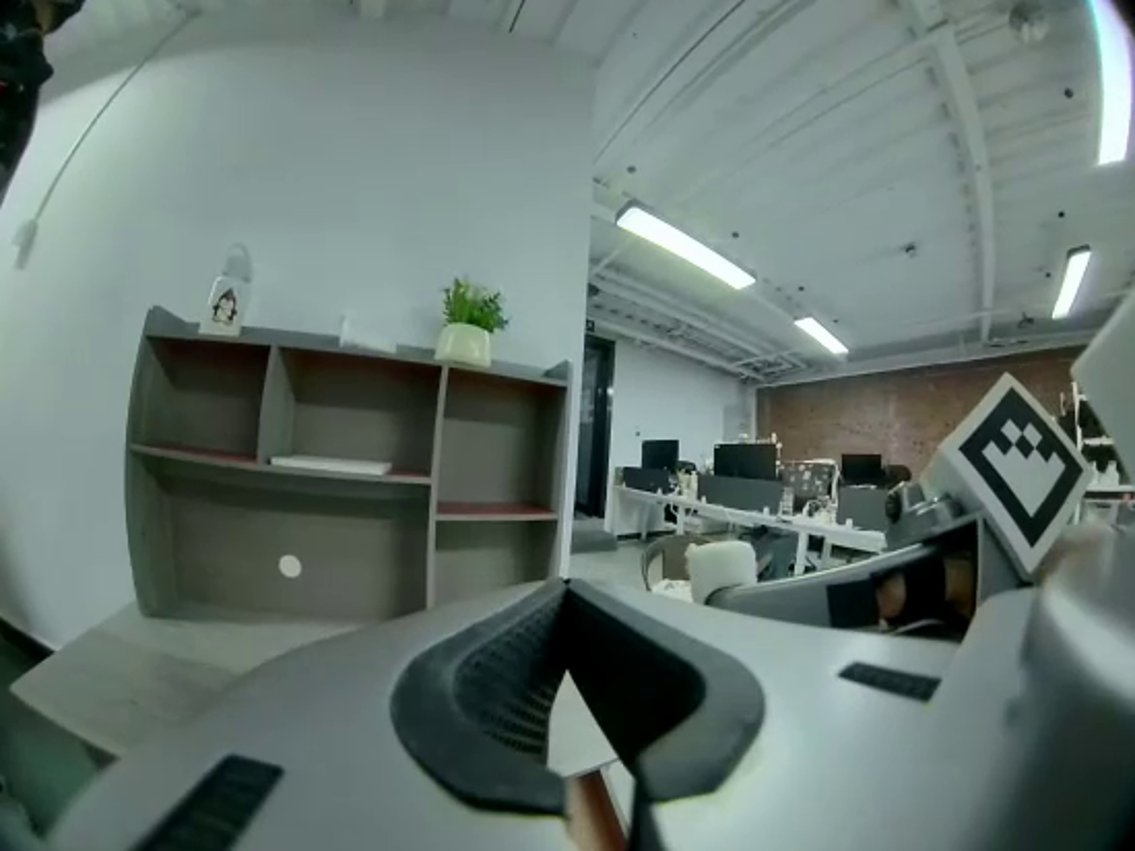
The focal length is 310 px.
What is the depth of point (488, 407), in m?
0.670
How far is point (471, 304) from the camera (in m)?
0.538
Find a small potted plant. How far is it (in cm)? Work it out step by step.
Position in the image: (471, 310)
Edge pixels: (444, 318), (503, 327)
Span in pixels = √((503 − 444)² + (327 − 318)²) = 60 px
Actual span ≈ 11.4 cm
Distance = focal length × actual span / span in pixels = 310 × 11.4 / 60 = 58.9 cm
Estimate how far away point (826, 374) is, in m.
3.541
